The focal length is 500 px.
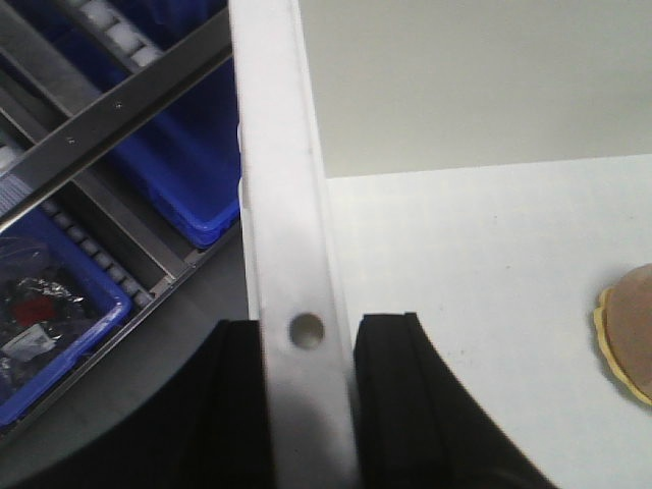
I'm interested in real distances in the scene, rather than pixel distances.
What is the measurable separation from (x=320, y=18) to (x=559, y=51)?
130mm

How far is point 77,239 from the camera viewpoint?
904mm

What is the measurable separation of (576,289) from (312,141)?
29.4cm

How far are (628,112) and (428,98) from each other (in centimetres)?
14.1

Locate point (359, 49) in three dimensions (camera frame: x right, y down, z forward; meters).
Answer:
(0.022, -0.077, 0.224)

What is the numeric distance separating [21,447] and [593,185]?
1150mm

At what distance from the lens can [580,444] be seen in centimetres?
29.6

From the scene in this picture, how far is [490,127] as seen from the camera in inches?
12.29

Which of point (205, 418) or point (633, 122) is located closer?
point (205, 418)

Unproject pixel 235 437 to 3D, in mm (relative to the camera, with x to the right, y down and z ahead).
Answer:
(-11, 33, 78)

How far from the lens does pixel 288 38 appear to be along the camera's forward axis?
0.363 ft

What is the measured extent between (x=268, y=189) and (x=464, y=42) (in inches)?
6.85

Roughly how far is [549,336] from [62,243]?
0.791 meters

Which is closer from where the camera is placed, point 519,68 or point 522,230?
point 519,68

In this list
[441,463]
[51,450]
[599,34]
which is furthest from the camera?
[51,450]

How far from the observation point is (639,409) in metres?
0.312

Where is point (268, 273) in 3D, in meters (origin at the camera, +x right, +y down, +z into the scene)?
(-0.007, 0.009, 0.087)

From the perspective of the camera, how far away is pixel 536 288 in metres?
0.329

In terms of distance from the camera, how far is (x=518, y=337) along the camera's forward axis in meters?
0.316

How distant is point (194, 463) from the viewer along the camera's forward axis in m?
0.069

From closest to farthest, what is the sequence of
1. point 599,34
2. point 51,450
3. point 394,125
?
1. point 599,34
2. point 394,125
3. point 51,450

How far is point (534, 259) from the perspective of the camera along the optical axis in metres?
0.337

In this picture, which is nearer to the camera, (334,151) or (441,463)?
(441,463)
